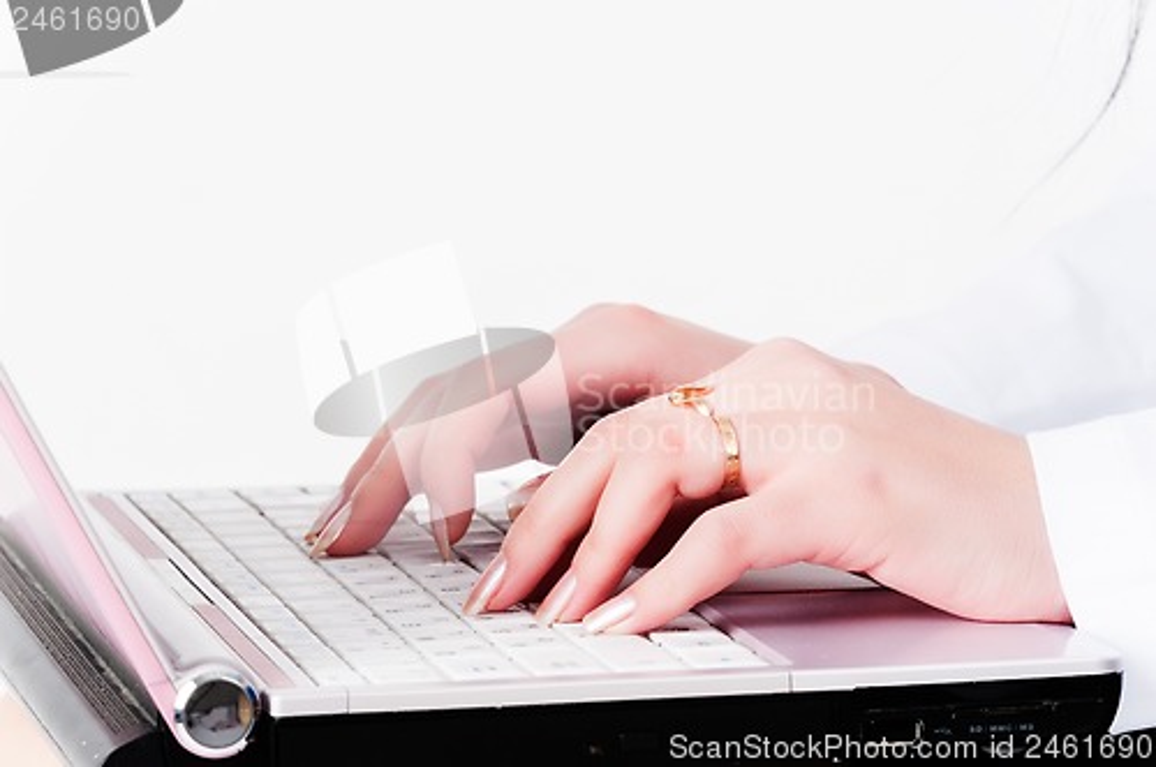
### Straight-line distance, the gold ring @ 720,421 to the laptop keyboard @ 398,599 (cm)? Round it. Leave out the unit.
9

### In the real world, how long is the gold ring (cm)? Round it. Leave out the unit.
3

